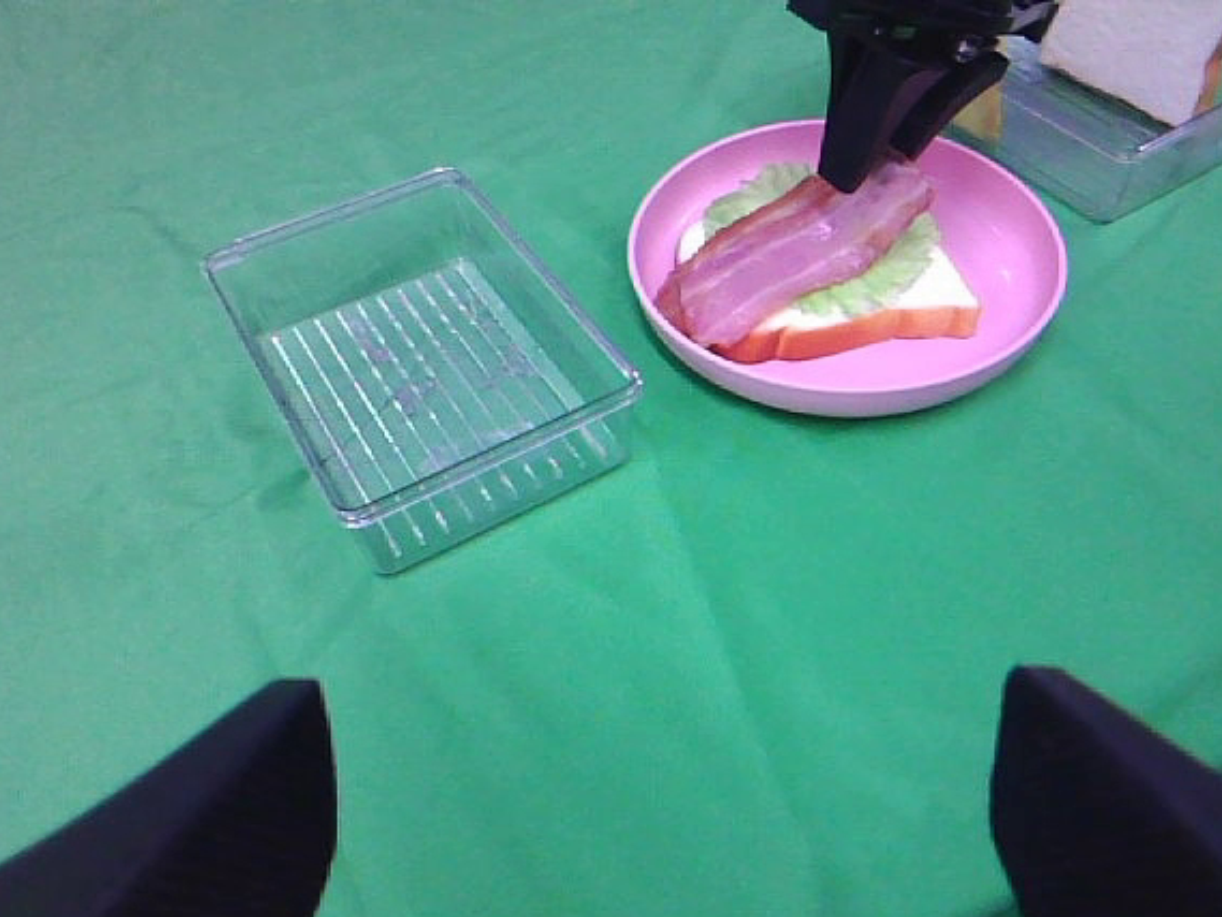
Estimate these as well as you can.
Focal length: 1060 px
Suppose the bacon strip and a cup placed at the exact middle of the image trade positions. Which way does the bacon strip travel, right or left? left
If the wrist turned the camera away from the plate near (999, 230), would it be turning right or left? left
